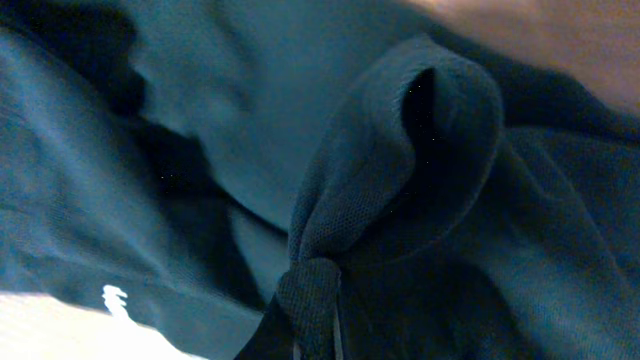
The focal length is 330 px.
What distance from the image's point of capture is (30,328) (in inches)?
8.01

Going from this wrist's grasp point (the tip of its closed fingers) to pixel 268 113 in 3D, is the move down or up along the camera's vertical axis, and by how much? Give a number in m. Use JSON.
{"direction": "up", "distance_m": 0.067}

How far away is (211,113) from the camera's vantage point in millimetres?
166

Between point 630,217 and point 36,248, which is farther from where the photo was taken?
point 36,248

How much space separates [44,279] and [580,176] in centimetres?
28.7

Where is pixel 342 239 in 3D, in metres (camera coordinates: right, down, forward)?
(0.008, 0.019, 0.100)

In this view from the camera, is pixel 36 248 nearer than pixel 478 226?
No

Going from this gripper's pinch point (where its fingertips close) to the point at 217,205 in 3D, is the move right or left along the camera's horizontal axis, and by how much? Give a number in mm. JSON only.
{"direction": "left", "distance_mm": 52}

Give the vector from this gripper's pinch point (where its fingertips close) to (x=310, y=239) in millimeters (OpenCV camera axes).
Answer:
(-2, -16, 5)

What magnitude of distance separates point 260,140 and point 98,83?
9.3cm

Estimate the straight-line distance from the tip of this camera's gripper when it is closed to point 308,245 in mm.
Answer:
15

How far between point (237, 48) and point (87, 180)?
10.2 centimetres

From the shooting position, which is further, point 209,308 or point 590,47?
point 209,308

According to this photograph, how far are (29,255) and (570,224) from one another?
0.279 m

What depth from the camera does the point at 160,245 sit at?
16.3cm

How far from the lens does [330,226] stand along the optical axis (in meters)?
0.100

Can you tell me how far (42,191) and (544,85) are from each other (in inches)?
10.08

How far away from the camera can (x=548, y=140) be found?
0.460ft

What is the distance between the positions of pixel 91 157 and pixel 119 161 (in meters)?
0.013

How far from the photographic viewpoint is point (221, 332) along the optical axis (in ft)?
0.559

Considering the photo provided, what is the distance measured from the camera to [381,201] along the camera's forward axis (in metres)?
0.104

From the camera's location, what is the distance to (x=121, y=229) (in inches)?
6.59

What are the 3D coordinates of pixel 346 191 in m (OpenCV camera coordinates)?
(0.009, 0.004, 0.103)

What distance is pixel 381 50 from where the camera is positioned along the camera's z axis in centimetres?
14.9

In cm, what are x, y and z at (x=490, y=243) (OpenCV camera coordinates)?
(7.9, 3.0, 14.7)
